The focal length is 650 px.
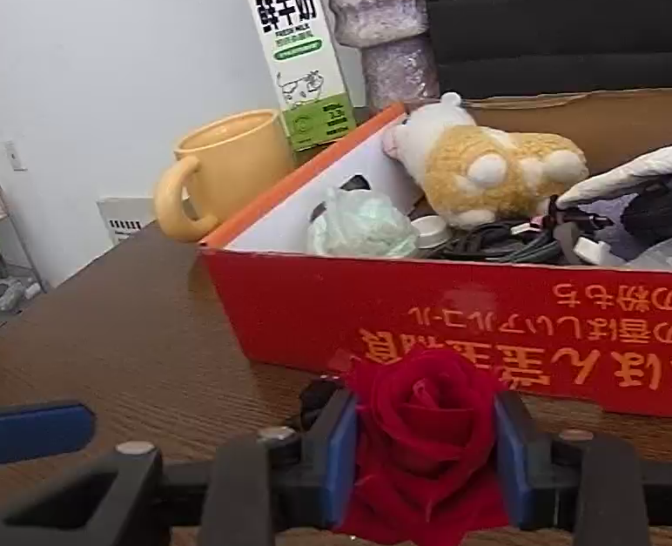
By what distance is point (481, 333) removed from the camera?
247 millimetres

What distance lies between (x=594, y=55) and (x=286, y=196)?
0.33 metres

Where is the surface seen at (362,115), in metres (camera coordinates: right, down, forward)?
(0.030, -0.189, 0.765)

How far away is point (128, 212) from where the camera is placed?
1325 mm

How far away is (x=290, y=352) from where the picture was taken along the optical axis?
324 mm

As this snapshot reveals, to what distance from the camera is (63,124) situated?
1.33m

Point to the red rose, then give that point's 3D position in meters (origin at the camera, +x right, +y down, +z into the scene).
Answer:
[426, 440], at (0.018, 0.034, 0.128)

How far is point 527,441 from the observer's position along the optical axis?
0.330ft

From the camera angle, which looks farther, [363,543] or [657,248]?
[657,248]

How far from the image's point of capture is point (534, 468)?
92 millimetres

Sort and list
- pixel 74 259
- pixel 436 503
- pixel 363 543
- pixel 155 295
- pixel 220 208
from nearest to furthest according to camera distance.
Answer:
pixel 436 503 < pixel 363 543 < pixel 155 295 < pixel 220 208 < pixel 74 259

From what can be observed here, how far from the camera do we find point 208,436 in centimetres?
30.2

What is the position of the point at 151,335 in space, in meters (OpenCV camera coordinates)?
(-0.122, 0.041, 0.414)

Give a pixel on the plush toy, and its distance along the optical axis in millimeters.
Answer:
(495, 161), 357 millimeters

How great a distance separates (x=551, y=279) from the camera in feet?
0.71

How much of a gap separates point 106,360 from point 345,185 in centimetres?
19.2

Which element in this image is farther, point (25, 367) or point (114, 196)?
point (114, 196)

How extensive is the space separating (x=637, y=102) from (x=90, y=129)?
1.17 meters

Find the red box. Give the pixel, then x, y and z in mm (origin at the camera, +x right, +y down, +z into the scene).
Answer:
[582,322], at (88, 18, 219)

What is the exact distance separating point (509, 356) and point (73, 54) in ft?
3.99
